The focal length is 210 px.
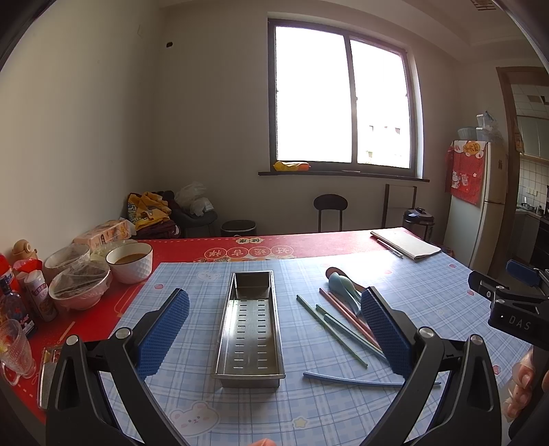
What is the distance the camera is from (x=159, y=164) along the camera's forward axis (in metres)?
1.341

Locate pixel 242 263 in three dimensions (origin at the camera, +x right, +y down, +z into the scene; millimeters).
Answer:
(-88, 104, 605)

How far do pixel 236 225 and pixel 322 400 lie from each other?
4.119 ft

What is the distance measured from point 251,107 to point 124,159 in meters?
0.911

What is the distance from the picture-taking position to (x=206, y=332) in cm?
34.1

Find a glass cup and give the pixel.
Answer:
[13, 347]

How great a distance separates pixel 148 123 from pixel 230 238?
111.4 cm

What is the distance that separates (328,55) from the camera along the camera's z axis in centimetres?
131.1

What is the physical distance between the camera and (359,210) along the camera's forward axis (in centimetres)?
159.8

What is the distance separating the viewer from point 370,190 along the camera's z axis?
1.562m

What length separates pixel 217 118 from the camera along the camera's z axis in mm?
1310

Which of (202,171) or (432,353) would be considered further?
(202,171)

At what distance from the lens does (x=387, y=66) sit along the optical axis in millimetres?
1360

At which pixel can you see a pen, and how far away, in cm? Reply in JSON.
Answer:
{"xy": [390, 248], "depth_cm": 66.0}

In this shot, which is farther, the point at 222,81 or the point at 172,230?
the point at 222,81

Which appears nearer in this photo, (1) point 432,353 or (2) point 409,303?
(1) point 432,353

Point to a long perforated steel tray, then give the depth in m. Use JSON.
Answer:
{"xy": [249, 325], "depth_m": 0.365}

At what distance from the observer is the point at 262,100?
1309 mm

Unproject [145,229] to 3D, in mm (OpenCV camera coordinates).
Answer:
(-591, 5, 855)

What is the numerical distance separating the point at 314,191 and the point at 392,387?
1412mm
